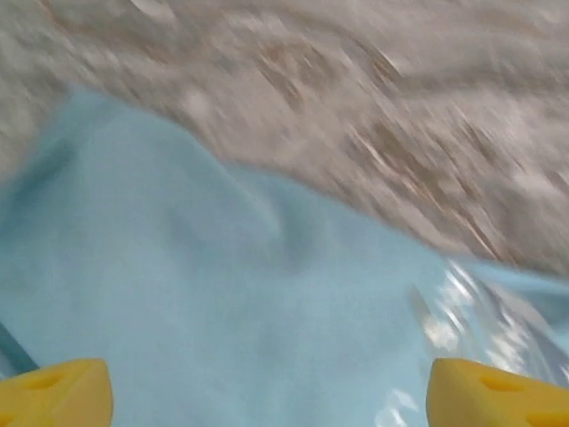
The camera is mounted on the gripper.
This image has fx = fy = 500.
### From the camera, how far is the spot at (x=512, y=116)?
13.3 in

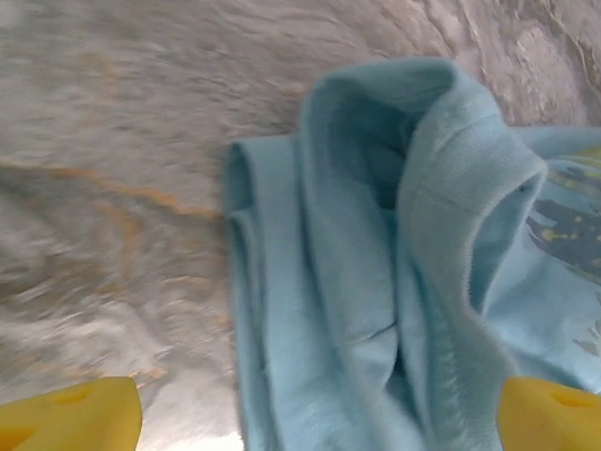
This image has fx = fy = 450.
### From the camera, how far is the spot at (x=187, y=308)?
5.4 in

